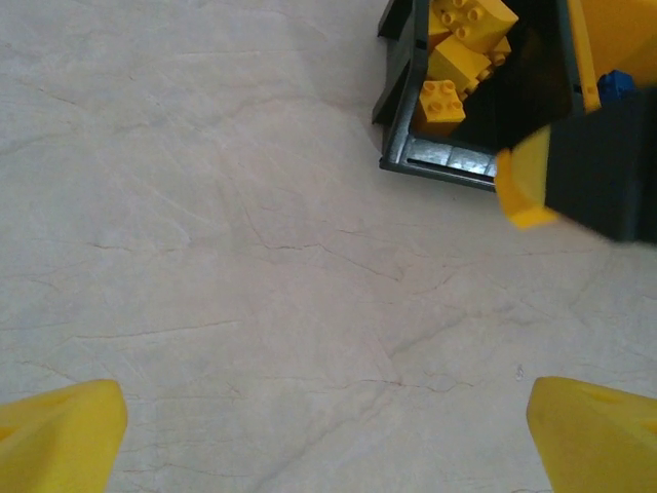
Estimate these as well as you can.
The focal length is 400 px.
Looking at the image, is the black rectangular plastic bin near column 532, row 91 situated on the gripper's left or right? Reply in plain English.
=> Relative to the gripper, the black rectangular plastic bin near column 532, row 91 is on the right.
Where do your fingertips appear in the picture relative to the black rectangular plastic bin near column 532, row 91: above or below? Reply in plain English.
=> The fingertips appear below the black rectangular plastic bin near column 532, row 91 in the picture.
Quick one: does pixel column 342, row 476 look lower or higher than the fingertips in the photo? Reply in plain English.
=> Pixel column 342, row 476 is lower in the photo.
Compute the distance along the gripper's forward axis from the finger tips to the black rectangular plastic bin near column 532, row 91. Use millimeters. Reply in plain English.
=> The forward distance from the fingertips along the gripper's pointing direction to the black rectangular plastic bin near column 532, row 91 is 252 millimeters.
